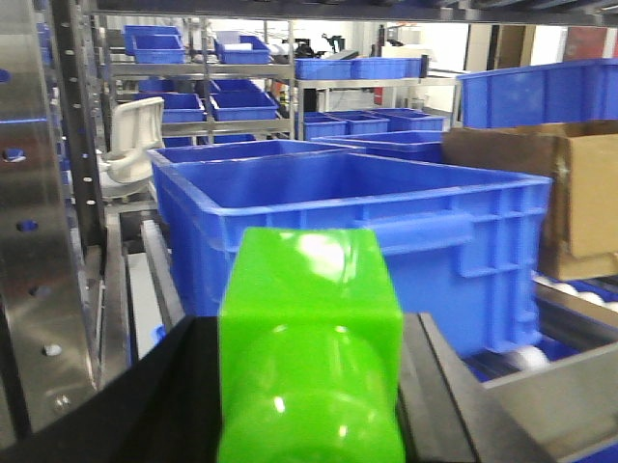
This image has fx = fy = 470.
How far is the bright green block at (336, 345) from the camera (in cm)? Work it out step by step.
Real size ≈ 3.2 cm
Opposite edges: (220, 345), (401, 345)
Apparent size = 401 − 220 = 181 px
Distance = focal length × real size / apparent size = 470 × 3.2 / 181 = 8.3 cm
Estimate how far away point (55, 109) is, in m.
0.310
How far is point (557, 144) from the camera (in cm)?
58.8
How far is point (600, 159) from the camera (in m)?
0.596
